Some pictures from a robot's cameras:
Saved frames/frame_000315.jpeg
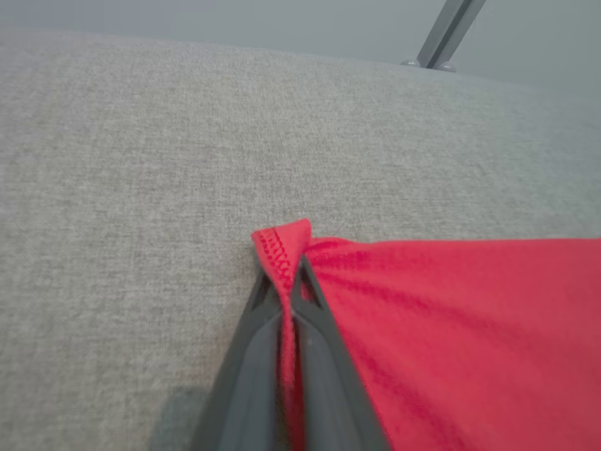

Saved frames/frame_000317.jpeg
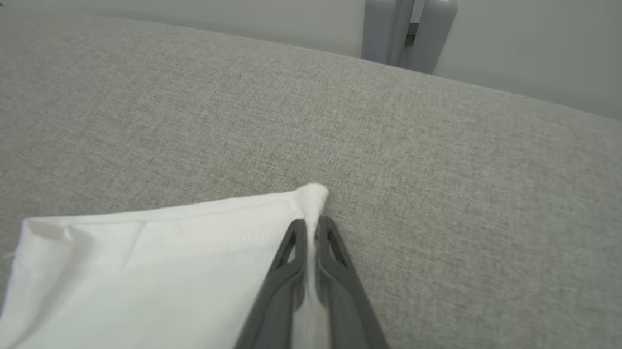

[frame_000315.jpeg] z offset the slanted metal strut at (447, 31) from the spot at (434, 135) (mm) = 326
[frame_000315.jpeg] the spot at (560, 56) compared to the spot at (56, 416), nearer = spot at (56, 416)
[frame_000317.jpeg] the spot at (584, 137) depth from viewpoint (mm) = 123
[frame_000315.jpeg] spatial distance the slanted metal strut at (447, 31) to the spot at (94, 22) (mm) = 514
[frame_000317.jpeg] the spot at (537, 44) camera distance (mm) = 346
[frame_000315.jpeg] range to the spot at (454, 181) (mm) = 150
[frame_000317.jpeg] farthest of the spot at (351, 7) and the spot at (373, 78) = spot at (351, 7)
